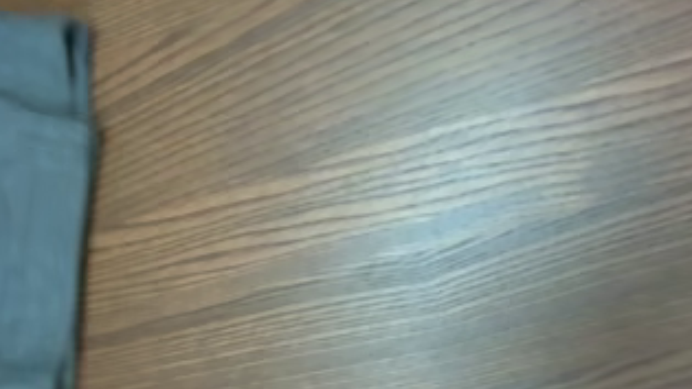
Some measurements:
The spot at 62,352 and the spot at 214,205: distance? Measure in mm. 147 millimetres.
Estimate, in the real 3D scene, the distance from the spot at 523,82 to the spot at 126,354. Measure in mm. 319 millimetres.
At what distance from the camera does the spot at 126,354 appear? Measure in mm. 484 millimetres.
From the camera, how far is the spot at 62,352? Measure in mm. 476 millimetres.
